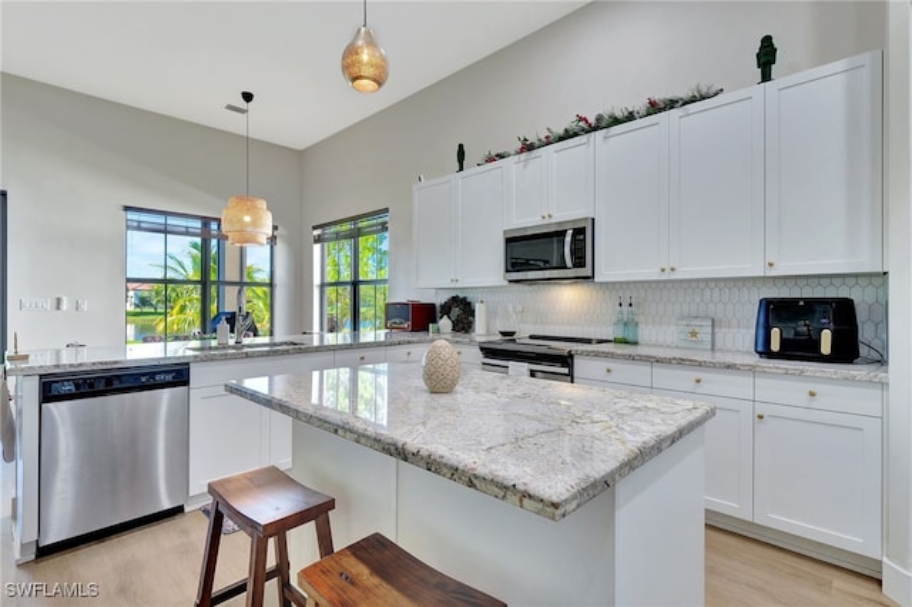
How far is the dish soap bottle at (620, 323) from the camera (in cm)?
332.4
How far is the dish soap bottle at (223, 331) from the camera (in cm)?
322.7
